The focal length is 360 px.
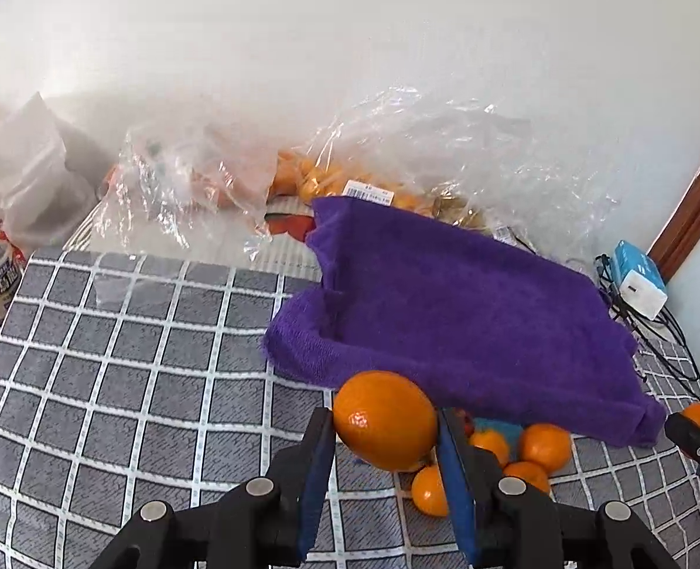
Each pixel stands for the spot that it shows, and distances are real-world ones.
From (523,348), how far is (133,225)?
383 millimetres

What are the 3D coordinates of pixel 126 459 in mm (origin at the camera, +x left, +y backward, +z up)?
(141, -170, -100)

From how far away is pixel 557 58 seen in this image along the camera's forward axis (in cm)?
37.1

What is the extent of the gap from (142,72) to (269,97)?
19.7 cm

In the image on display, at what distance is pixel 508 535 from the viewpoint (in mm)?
54

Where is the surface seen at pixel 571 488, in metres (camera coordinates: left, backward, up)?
(-0.175, -0.213, -0.159)

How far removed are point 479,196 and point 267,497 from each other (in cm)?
44.2

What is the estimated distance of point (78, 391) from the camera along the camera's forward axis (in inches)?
7.49

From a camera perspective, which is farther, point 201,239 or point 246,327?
point 201,239

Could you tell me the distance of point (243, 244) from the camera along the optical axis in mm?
306

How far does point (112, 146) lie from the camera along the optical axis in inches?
17.17

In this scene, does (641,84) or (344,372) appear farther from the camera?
(641,84)

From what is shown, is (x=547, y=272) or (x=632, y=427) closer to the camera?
(x=632, y=427)

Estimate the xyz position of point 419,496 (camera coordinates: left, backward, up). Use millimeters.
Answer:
(-39, -182, -123)

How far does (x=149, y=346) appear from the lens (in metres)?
0.233

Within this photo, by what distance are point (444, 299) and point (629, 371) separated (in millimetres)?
217

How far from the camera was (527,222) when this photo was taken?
431 mm

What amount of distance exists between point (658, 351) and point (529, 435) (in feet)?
1.180

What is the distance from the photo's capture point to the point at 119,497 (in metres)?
0.151

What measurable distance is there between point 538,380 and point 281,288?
9.53 inches

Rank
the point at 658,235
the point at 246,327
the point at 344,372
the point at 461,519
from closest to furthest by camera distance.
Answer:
the point at 461,519 < the point at 344,372 < the point at 246,327 < the point at 658,235

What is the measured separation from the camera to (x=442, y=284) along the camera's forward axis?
0.356 meters

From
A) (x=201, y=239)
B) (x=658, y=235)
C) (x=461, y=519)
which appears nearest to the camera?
(x=461, y=519)
